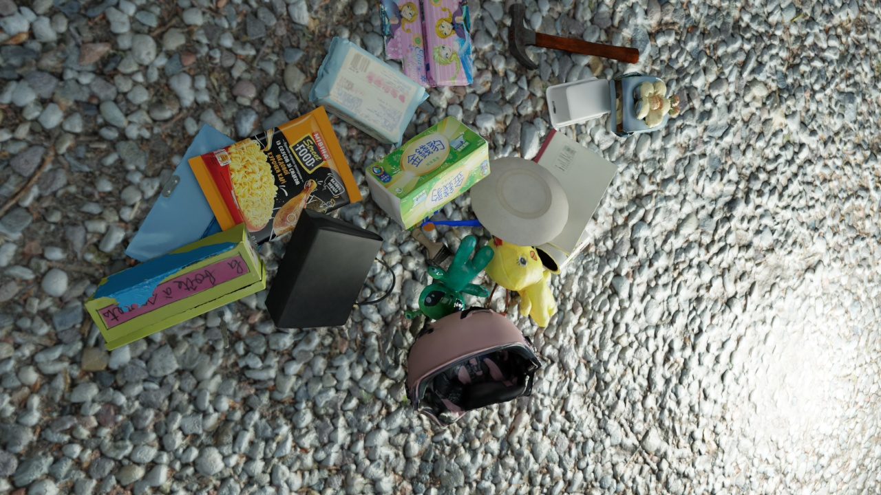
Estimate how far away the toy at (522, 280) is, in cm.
116.9
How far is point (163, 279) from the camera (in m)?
0.843
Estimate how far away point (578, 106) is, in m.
1.203
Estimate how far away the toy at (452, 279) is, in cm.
112.1
